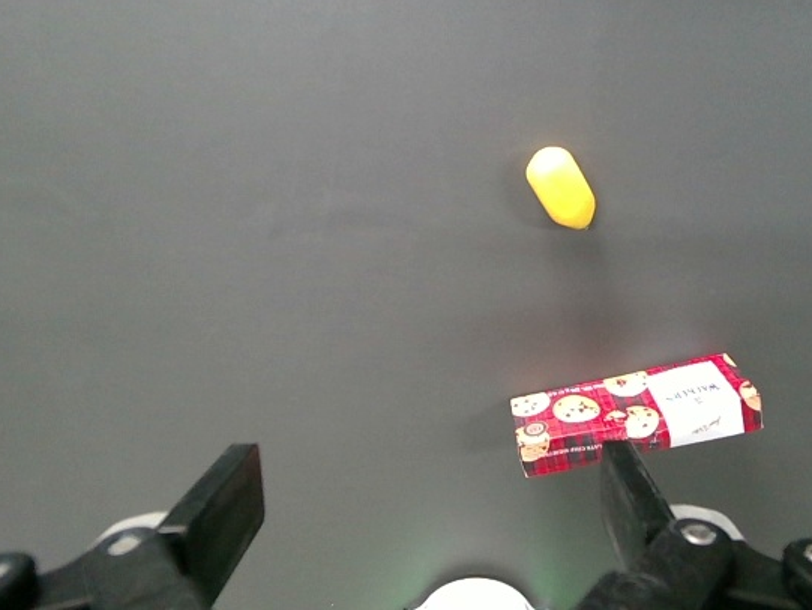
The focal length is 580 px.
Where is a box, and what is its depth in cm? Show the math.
Position in the image: (640, 412)
Opposite edges: (514, 439), (755, 388)
Size in the image = √((755 - 514)² + (439 - 388)²) = 246 px
Real size ≈ 24.0 cm
Distance from the camera = focal length × real size / size in the image = 580 × 24.0 / 246 = 56.6 cm
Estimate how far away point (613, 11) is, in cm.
54.7
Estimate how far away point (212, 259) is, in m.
0.61
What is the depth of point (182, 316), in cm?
62.4
